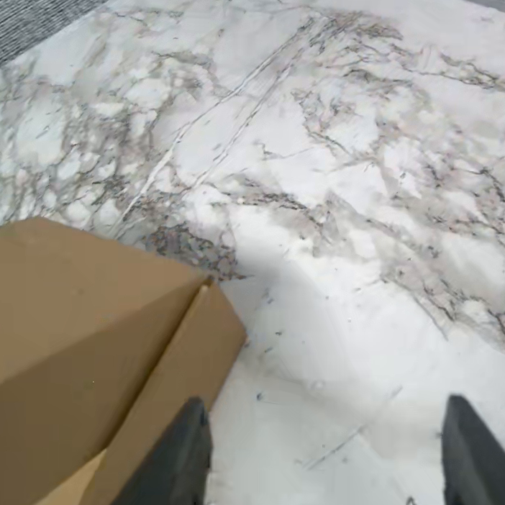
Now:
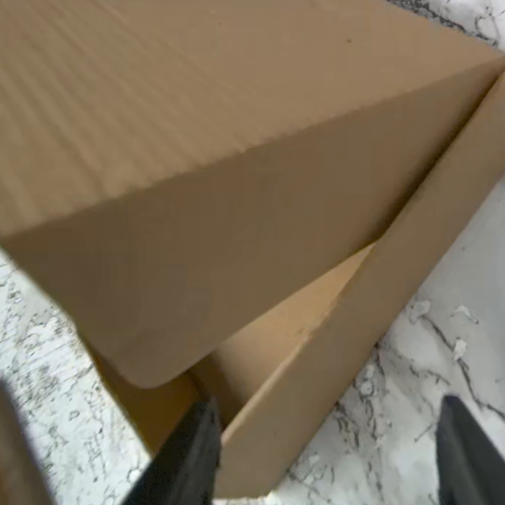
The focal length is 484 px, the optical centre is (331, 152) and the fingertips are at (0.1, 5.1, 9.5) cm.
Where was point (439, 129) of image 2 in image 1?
[151, 344]
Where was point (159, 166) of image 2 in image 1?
out of view
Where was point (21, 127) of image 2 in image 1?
out of view
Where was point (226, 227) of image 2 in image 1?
out of view
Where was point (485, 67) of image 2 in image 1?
[184, 287]
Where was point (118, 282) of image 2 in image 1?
out of view
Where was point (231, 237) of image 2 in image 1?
out of view
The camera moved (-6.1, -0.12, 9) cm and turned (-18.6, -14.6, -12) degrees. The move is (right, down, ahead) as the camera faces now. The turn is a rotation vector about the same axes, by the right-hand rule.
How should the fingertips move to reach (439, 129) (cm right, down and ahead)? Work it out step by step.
Same point in image 1: (151, 344)
Lens distortion: small
With the camera's turn undone = (151, 344) rotated by (18.6, 14.6, 12) degrees = (272, 148)
Shift in x = 272 − 439 = -167 px
Pixels from centre = 272 − 331 = -59 px
Depth = (focal length × move right − pixels from centre × move ahead) ÷ shift = (484 × (-6.1) − (-59) × 9) ÷ (-167) = (-2952.4 − (-531)) ÷ (-167) = -2421.4 ÷ (-167) = 14.5 cm
Right of the camera = (x − centre x) × depth ÷ focal length = (439 − 331) × 14.5 ÷ 484 = 3.2 cm
Down from the camera = (y − centre y) × depth ÷ focal length = (129 − 152) × 14.5 ÷ 484 = -0.7 cm
Offset = (right, down, depth) − fingertips = (3.2, -0.7, 14.5) − (0.1, 5.1, 9.5) = (3.1, -5.8, 5.0) cm
Between the fingers? no
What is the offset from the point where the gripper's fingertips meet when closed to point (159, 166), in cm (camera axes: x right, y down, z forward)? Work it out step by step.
Same point in image 1: out of view, so can't triangulate
Depth by eye ≈ 8.6 cm
Right of the camera = (x − centre x) × depth ÷ focal length = (159 − 331) × 8.6 ÷ 484 = -3.1 cm
Down from the camera = (y − centre y) × depth ÷ focal length = (166 − 152) × 8.6 ÷ 484 = 0.2 cm
Offset = (right, down, depth) − fingertips = (-3.1, 0.2, 8.6) − (0.1, 5.1, 9.5) = (-3.2, -4.9, -0.9) cm
Between the fingers? no
